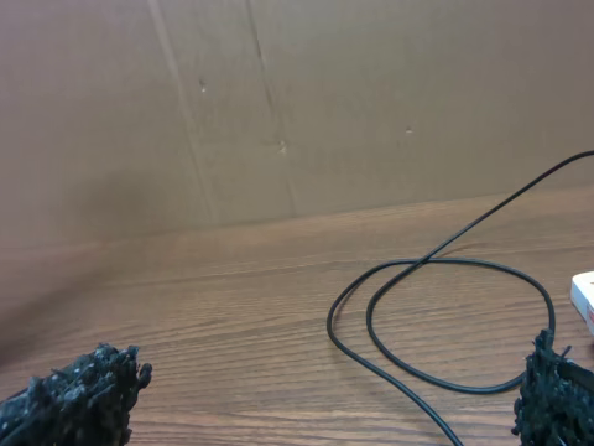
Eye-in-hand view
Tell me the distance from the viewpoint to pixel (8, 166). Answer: Around 29.4 inches
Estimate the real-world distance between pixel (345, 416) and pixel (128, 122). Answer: Around 22.2 inches
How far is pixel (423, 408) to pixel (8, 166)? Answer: Around 31.1 inches
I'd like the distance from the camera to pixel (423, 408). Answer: Around 11.2 inches
